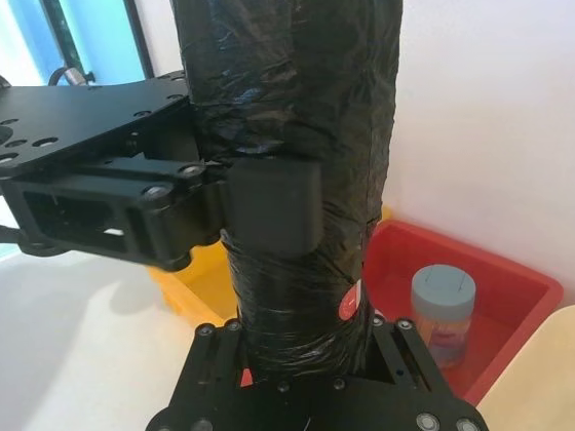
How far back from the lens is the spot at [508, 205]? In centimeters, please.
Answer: 36 cm
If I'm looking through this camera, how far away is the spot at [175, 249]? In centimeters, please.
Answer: 8 cm
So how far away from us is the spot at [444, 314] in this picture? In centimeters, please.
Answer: 31 cm
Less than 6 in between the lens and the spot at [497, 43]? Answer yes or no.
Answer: no
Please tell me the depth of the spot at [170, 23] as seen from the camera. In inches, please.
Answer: 28 in
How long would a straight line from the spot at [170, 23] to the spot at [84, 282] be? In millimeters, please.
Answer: 464 mm
